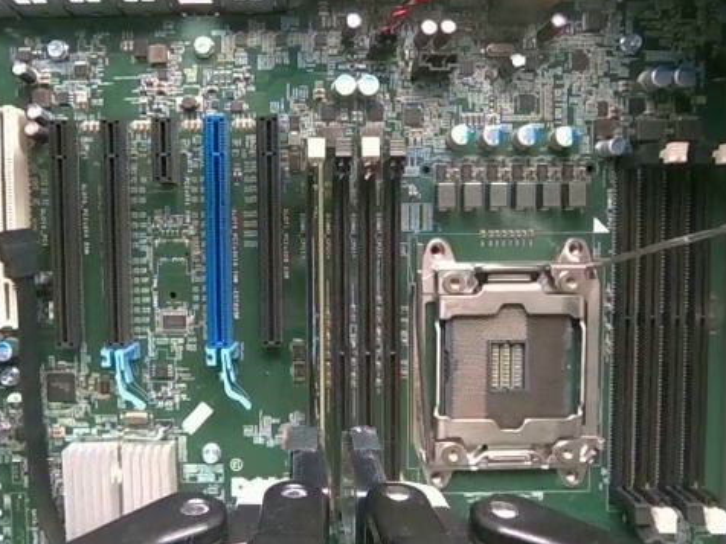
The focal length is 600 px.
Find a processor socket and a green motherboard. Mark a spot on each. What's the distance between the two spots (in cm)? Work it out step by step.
Processor socket: at (504, 334), depth ≈ 24.3 cm
Green motherboard: at (351, 171), depth ≈ 23.9 cm
Difference in the image plane ≈ 9.0 cm
Depth difference = 24.3 - 23.9 = 0.4 cm
Total distance = √(difference in the image plane² + depth difference²) = √(9.0² + 0.4²) = 9.0 cm
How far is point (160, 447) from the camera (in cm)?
24.3
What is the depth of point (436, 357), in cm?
24.2
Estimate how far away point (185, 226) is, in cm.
24.4
